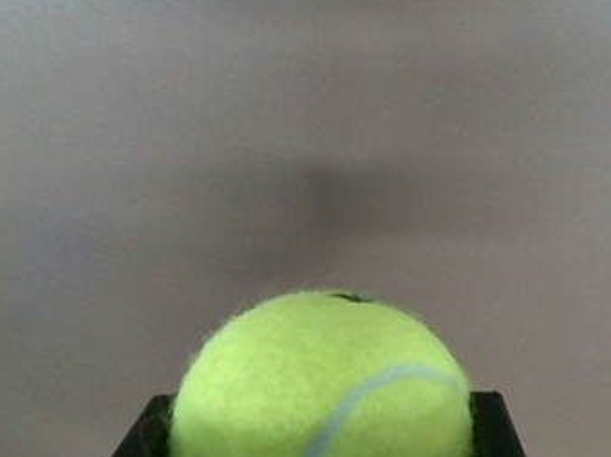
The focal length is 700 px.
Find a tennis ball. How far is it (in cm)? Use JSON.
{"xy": [322, 445], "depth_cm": 12.1}
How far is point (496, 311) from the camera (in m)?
0.327
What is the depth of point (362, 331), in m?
0.137
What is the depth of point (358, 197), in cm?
32.6
